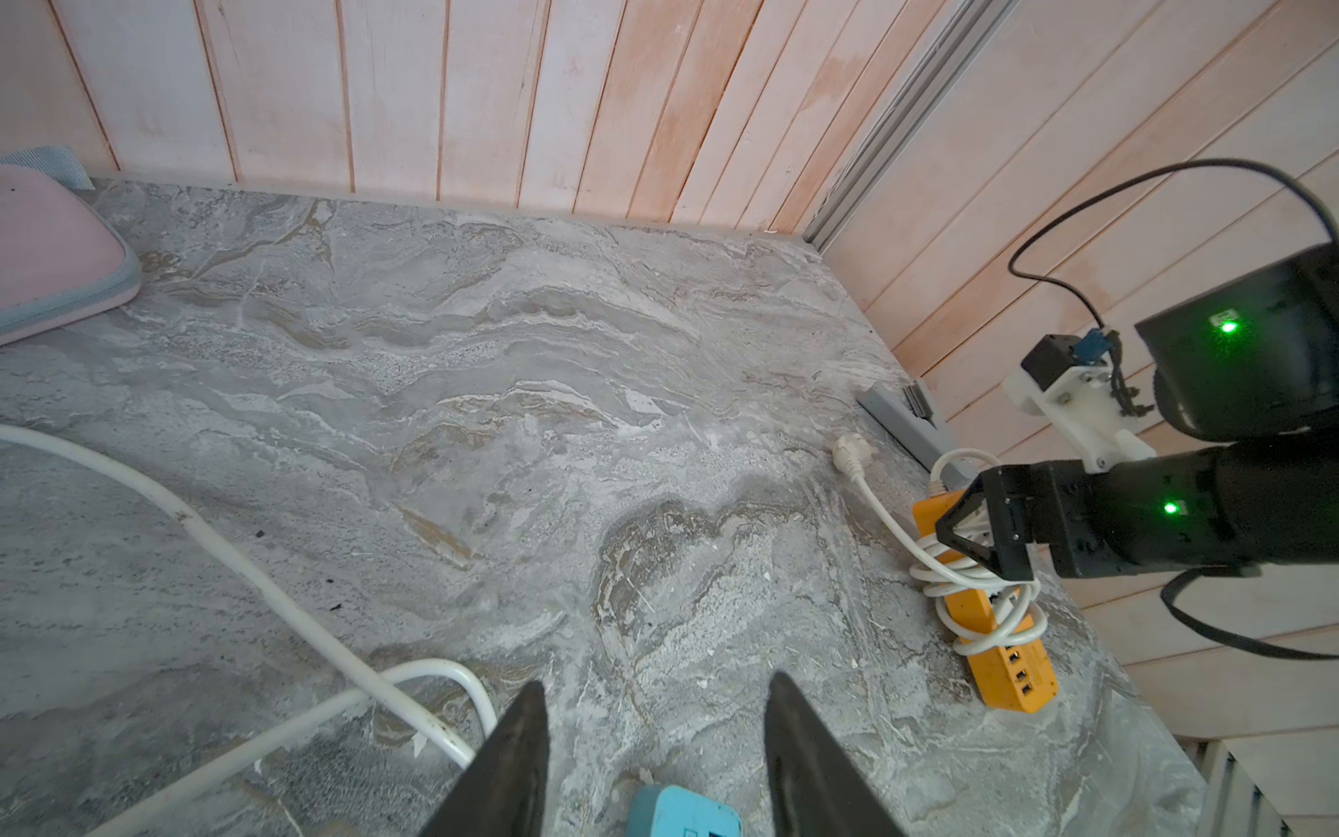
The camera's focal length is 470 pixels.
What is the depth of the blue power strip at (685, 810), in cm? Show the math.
Real size ≈ 5.2 cm
Edge pixels: (630, 810), (734, 810)
Apparent size = 734 - 630 = 104 px
Distance from the camera = focal length · real size / apparent size = 470 · 5.2 / 104 = 23.5 cm
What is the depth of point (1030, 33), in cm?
50.5
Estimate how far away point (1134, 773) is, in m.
0.400
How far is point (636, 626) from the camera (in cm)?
28.9
